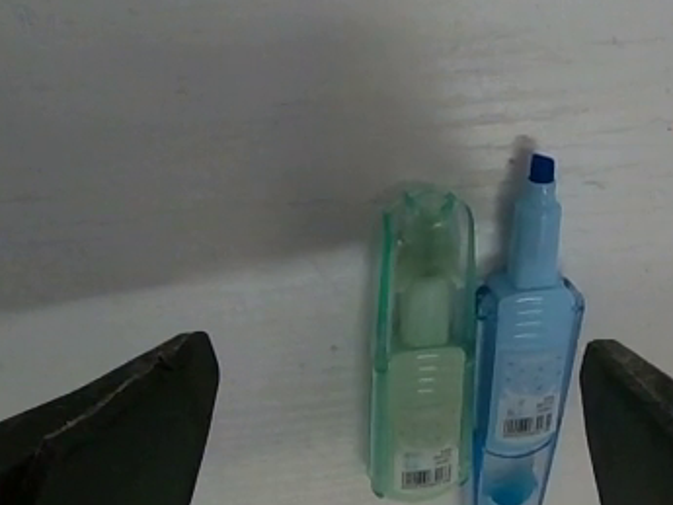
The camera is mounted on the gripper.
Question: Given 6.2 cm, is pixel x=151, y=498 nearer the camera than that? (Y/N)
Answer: N

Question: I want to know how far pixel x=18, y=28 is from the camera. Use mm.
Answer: 146 mm

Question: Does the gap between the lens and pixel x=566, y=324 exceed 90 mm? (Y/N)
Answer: Y

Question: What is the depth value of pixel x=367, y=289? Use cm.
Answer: 18.2 cm

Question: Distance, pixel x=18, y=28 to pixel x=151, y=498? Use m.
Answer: 0.088 m

